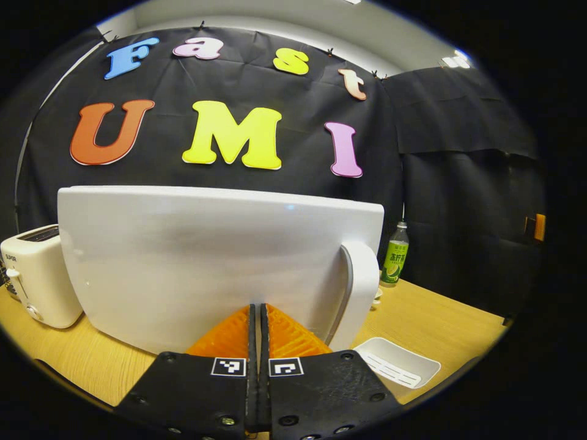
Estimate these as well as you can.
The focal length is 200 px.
deeper of the point at (329, 96) and the microwave door at (216, 263) = point at (329, 96)
camera depth of the point at (258, 212) (inches) = 5.1
sensor-to-point at (208, 230) distance (inches) = 4.8
distance from camera to the point at (200, 280) (inches) = 4.9
range to the point at (140, 316) (inches) = 4.5
estimated depth of the point at (125, 308) (inches) = 4.3
